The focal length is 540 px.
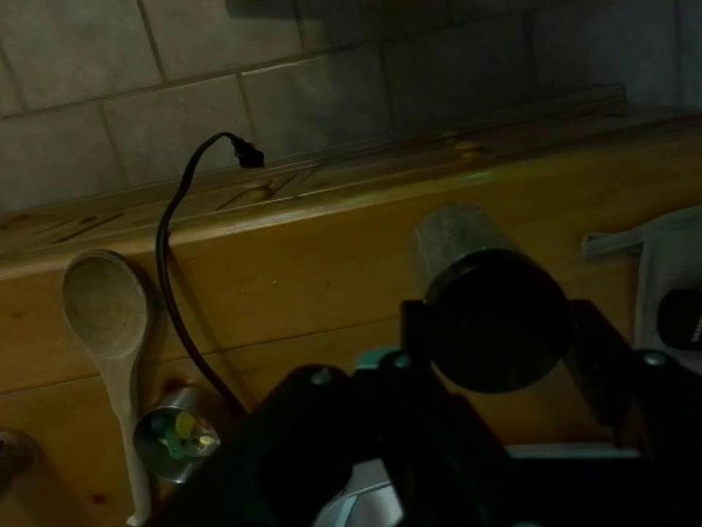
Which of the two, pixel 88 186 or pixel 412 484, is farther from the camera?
pixel 88 186

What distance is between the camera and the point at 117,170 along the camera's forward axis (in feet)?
4.072

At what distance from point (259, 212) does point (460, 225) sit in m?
0.201

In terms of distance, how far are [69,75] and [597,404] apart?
4.302 feet

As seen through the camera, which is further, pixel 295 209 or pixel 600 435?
pixel 600 435

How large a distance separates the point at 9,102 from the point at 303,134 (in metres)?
0.628

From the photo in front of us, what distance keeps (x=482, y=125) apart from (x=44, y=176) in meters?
0.964

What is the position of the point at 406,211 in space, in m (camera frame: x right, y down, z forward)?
(0.037, -0.034, 0.347)

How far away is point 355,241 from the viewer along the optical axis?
35.6 cm

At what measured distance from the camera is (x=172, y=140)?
3.969ft

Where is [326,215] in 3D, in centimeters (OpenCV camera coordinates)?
(-1.5, -3.1, 35.2)

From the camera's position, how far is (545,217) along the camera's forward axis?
0.342 metres

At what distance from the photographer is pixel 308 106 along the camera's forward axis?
1.158 m

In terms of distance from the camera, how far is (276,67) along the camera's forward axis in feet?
3.744

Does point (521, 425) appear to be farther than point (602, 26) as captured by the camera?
No

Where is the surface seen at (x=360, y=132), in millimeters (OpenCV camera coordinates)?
(23, -283, 1165)

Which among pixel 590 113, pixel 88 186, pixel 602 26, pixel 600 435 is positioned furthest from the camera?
pixel 88 186

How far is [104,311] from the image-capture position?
1.228ft

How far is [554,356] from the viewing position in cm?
16.0

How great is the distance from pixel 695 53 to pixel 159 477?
4.024ft

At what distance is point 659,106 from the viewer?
109.4 centimetres

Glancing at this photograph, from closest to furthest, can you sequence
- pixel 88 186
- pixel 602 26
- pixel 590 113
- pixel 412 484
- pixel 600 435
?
pixel 412 484 < pixel 600 435 < pixel 590 113 < pixel 602 26 < pixel 88 186

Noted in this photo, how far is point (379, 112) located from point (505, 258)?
104.2 cm
